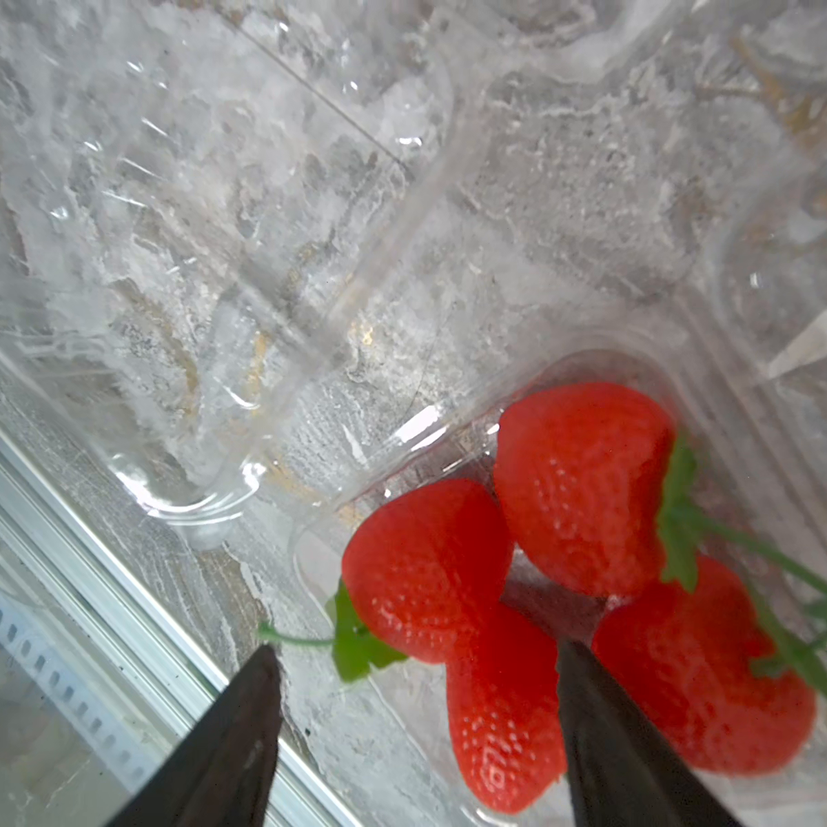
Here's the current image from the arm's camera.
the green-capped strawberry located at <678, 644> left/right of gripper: Right.
